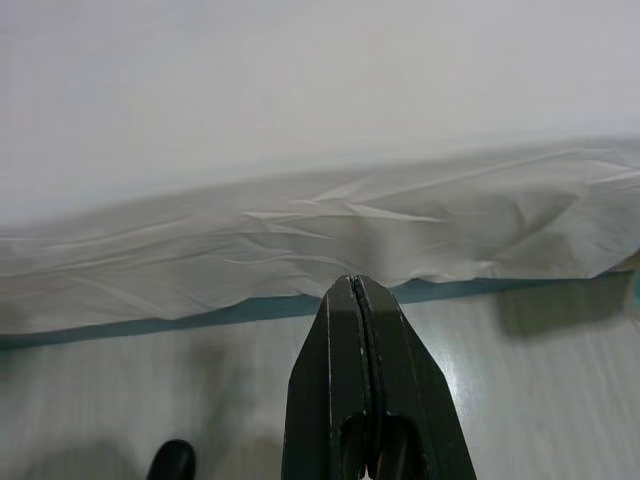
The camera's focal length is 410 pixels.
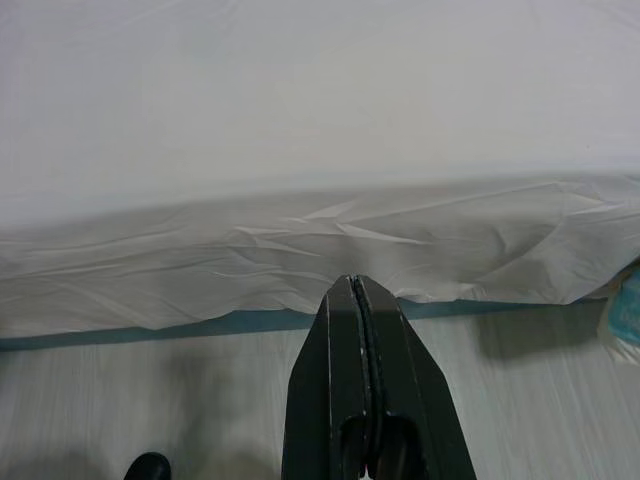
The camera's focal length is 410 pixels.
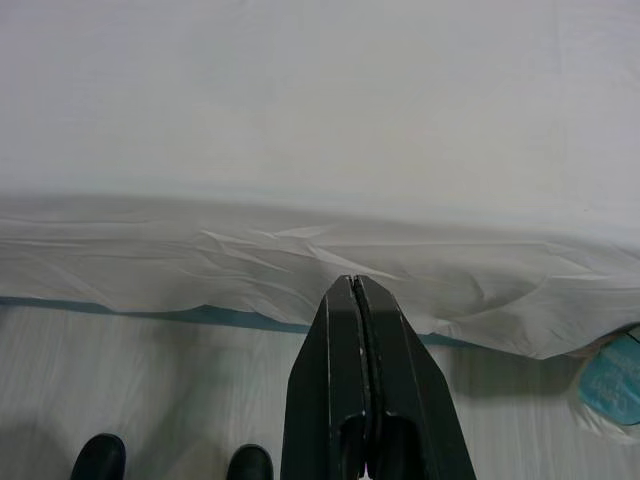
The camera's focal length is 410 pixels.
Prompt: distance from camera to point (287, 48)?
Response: 34 centimetres.

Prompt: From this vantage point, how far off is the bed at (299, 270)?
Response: 34 centimetres.

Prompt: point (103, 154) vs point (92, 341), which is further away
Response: Point (92, 341).

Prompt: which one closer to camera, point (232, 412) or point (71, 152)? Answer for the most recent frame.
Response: Point (71, 152).

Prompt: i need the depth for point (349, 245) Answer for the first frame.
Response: 36 centimetres.

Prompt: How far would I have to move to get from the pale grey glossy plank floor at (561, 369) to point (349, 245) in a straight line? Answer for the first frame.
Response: 55 centimetres.

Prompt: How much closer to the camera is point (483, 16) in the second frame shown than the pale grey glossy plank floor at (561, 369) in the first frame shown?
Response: 32 centimetres.

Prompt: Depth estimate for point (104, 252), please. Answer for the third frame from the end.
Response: 34 centimetres.

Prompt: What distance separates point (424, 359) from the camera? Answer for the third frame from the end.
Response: 8 centimetres.

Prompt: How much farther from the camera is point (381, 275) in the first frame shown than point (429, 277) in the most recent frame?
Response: 9 centimetres.

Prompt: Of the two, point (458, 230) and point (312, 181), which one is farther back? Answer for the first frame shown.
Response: Point (458, 230).

